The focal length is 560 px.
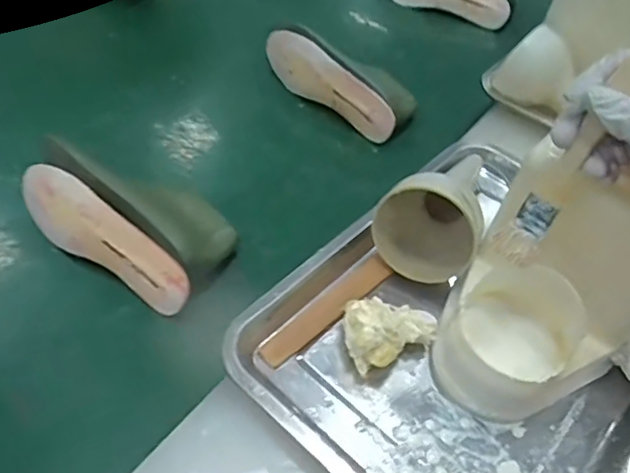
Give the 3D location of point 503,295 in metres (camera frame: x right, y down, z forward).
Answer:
(0.149, 0.047, 0.442)

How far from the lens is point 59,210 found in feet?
1.769

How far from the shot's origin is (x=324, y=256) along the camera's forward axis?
0.491 metres

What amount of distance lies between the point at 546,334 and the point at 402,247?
0.475 feet

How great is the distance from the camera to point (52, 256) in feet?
1.781

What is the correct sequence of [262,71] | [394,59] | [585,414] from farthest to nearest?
[394,59], [262,71], [585,414]

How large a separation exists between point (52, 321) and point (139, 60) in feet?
1.466

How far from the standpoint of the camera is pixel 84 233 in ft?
1.738

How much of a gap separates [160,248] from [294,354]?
0.526 ft

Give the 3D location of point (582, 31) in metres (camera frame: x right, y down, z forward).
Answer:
(0.328, -0.251, 0.681)

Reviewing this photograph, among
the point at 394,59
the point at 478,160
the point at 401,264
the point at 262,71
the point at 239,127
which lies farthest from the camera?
the point at 394,59

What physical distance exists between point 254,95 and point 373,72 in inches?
6.53

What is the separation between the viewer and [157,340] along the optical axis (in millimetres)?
503

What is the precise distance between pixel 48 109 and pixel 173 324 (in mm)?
395

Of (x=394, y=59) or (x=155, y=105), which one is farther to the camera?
(x=394, y=59)

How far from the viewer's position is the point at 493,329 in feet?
1.416

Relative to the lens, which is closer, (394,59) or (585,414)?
(585,414)

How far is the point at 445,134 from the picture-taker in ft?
2.451

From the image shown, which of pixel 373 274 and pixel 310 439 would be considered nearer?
pixel 310 439

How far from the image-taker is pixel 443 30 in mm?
954

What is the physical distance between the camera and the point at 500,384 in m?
0.396

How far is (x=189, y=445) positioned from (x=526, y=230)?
280 mm

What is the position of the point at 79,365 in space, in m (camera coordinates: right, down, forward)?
(-0.203, 0.111, 0.481)
